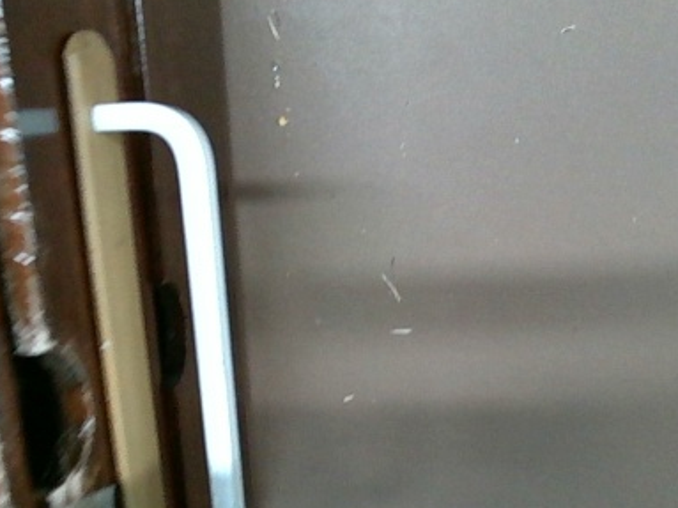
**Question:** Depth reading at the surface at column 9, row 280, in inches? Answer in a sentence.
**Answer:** The surface at column 9, row 280 appears at a camera distance of 6.3 inches.

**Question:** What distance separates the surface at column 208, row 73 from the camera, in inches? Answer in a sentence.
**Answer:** The surface at column 208, row 73 appears at a camera distance of 12.2 inches.

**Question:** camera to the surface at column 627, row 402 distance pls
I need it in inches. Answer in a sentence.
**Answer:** The picture puts the surface at column 627, row 402 at a depth of 13.9 inches.

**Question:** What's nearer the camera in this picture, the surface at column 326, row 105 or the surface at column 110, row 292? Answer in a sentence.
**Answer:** Between the surface at column 326, row 105 and the surface at column 110, row 292, the one that comes first in depth is the surface at column 110, row 292.

